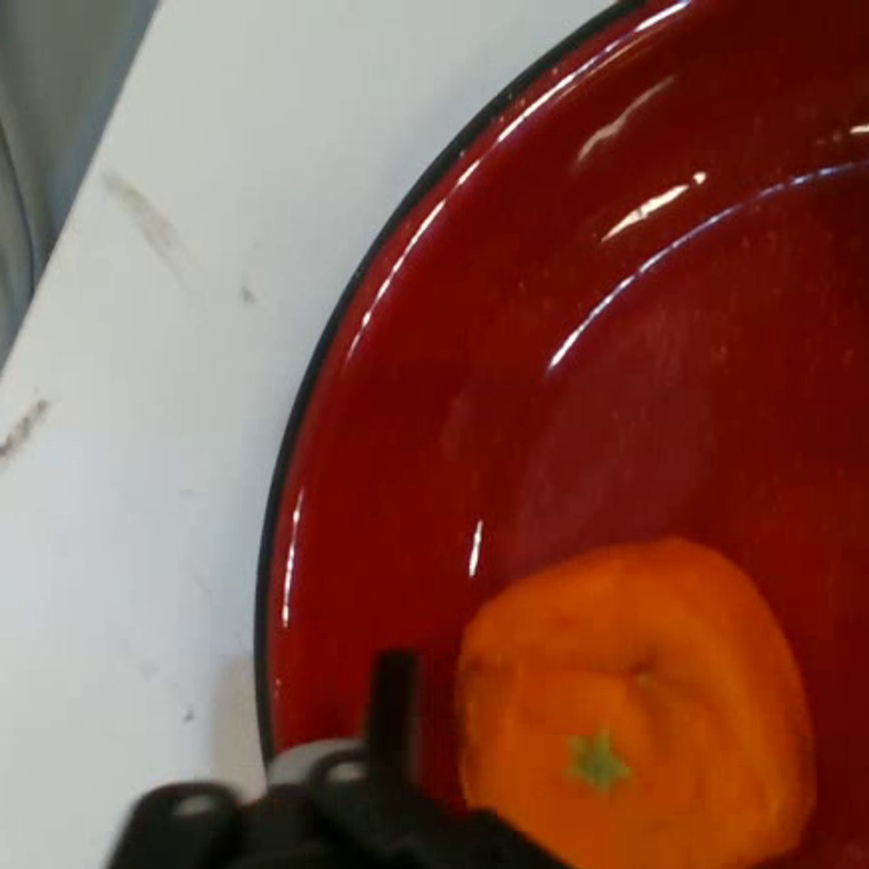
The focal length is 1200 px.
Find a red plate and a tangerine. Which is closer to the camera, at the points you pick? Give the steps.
Red plate: at (734, 360), depth ≈ 23.4 cm
Tangerine: at (636, 710), depth ≈ 20.4 cm
Compare the depths: 20.4 < 23.4
Answer: tangerine
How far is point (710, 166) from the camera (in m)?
0.23
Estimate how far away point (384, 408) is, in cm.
23.0
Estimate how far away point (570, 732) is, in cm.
20.6
